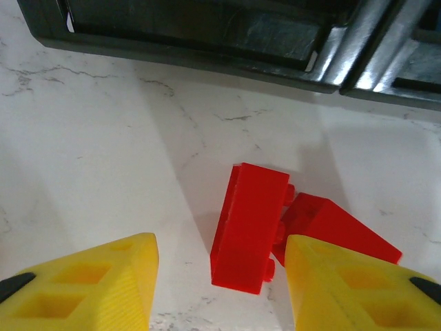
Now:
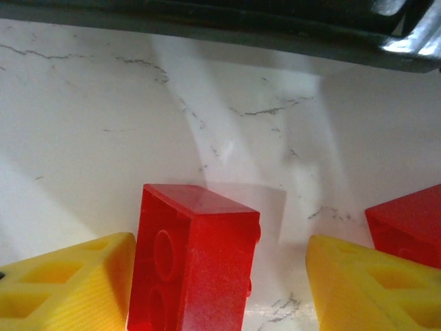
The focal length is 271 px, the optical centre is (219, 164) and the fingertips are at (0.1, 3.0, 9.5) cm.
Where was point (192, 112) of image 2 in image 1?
[189, 116]
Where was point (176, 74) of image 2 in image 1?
[179, 90]
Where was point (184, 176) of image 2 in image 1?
[182, 160]
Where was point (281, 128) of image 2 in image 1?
[249, 129]
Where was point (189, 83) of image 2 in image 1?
[187, 97]
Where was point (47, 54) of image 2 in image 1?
[93, 74]
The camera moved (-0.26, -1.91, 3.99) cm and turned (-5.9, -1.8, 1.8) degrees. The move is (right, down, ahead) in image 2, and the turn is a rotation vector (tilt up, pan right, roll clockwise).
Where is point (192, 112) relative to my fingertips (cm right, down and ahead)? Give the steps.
In image 1: (189, 116)
Lens distortion: small
With the camera's turn undone = (189, 116) rotated by (5.9, 1.8, -1.8) degrees = (195, 88)
Shift in y = 88 - 112 = -24 px
Pixels from centre = 88 - 164 = -76 px
Depth = (focal length × move down - pixels from centre × move ahead) / shift = (271 × (-1.91) - (-76) × 3.99) / (-24) = (-517.61 - (-303.24)) / (-24) = -214.37 / (-24) = 8.9 cm
Right of the camera = (x - centre x) × depth / focal length = (192 - 219) × 8.9 / 271 = -0.9 cm
Down from the camera = (y - centre y) × depth / focal length = (112 - 164) × 8.9 / 271 = -1.7 cm
From the fingertips = (right, down, depth) - fingertips = (-0.9, -1.7, 8.9) - (0.1, 3.0, 9.5) = (-1.0, -4.7, -0.6) cm
Between the fingers? no
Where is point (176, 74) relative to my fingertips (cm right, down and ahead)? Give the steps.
In image 1: (179, 90)
Lens distortion: small
With the camera's turn undone = (179, 90) rotated by (5.9, 1.8, -1.8) degrees = (184, 61)
Shift in y = 61 - 74 = -13 px
Pixels from centre = 61 - 164 = -103 px
Depth = (focal length × move down - pixels from centre × move ahead) / shift = (271 × (-1.91) - (-103) × 3.99) / (-13) = (-517.61 - (-410.97)) / (-13) = -106.64 / (-13) = 8.2 cm
Right of the camera = (x - centre x) × depth / focal length = (176 - 219) × 8.2 / 271 = -1.3 cm
Down from the camera = (y - centre y) × depth / focal length = (74 - 164) × 8.2 / 271 = -2.7 cm
From the fingertips = (right, down, depth) - fingertips = (-1.3, -2.7, 8.2) - (0.1, 3.0, 9.5) = (-1.4, -5.7, -1.3) cm
Between the fingers? no
